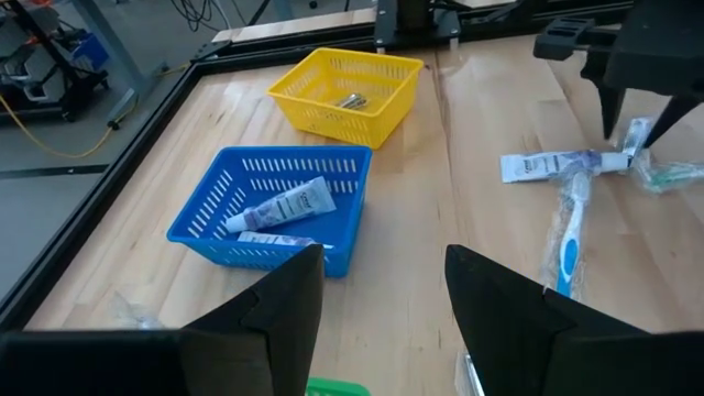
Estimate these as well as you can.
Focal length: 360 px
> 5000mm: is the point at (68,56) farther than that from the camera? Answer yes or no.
no
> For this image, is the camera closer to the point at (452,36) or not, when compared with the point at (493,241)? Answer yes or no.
no
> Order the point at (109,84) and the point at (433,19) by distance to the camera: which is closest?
the point at (433,19)
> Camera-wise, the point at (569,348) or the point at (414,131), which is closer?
the point at (569,348)
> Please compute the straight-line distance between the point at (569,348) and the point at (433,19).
around 572mm
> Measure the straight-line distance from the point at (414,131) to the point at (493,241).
around 166mm
